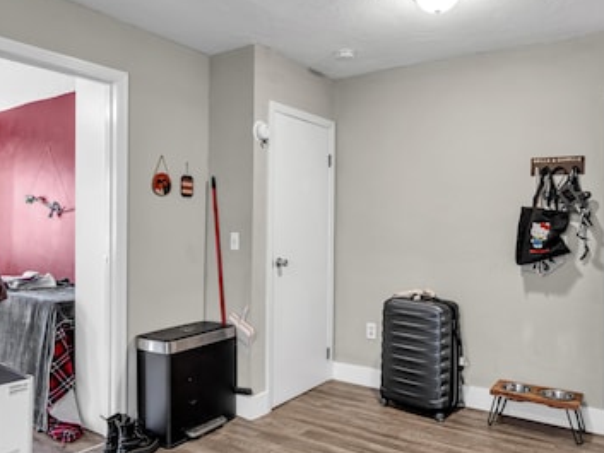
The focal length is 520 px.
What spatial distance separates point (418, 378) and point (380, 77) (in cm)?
227

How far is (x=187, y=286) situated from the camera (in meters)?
3.53

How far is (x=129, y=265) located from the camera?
3127mm

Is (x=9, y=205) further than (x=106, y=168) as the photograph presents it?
Yes

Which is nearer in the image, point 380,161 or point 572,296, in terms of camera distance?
point 572,296

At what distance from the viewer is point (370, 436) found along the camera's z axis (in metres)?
3.17

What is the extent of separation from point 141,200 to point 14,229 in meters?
2.56

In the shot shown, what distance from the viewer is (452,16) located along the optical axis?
118 inches

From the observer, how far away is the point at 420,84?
389 centimetres

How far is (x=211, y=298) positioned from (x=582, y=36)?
2960mm

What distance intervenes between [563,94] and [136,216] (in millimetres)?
2803

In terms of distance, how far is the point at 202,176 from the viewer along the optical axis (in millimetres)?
3638

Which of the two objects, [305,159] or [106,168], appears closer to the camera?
[106,168]

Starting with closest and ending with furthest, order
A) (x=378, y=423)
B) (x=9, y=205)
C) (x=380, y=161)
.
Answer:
(x=378, y=423), (x=380, y=161), (x=9, y=205)

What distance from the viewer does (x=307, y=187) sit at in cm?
398

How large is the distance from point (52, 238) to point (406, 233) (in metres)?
3.09

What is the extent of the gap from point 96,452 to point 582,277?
122 inches

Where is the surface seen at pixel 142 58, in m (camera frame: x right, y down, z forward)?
(-0.98, -1.03, 3.24)

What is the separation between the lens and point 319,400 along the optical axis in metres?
3.81

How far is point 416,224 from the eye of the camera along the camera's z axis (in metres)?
3.91

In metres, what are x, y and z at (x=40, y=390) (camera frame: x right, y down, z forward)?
(-1.60, 1.01, 3.22)

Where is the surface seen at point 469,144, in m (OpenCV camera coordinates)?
(1.19, -0.58, 3.69)

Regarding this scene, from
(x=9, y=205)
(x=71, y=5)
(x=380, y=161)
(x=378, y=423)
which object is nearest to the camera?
(x=71, y=5)
